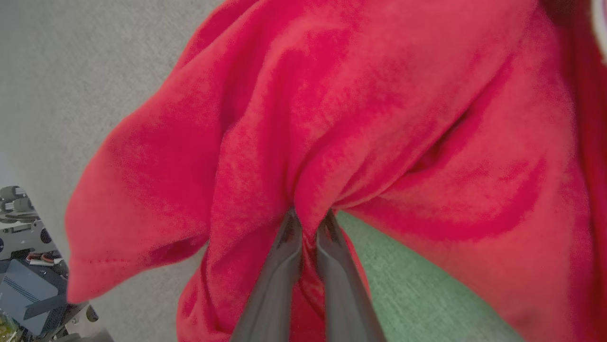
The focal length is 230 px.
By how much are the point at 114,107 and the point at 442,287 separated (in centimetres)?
18.8

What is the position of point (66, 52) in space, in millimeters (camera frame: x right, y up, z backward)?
(-140, 70, -134)

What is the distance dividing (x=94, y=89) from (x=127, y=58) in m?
0.03

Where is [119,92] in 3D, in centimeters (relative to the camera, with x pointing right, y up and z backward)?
(-10.0, 4.2, -12.6)

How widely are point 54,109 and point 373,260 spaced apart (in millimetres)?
197

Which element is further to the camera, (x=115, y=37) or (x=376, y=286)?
(x=115, y=37)

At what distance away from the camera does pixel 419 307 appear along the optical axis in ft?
0.34

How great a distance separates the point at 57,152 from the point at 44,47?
0.221 feet

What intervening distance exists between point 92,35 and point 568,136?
0.23 meters

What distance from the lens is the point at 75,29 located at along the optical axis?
0.437ft

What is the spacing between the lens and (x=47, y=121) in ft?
0.44

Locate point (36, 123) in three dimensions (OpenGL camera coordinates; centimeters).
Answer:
(-16.2, 2.8, -13.6)

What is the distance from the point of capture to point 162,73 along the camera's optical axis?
4.83 inches

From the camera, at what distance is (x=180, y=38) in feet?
0.40

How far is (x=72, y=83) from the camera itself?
132mm

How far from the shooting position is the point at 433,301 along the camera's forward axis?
10.5cm

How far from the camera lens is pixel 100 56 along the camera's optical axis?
12.9cm

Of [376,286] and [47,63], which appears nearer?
[376,286]

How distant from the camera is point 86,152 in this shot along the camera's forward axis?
0.424 ft

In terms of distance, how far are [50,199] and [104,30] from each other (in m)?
0.10
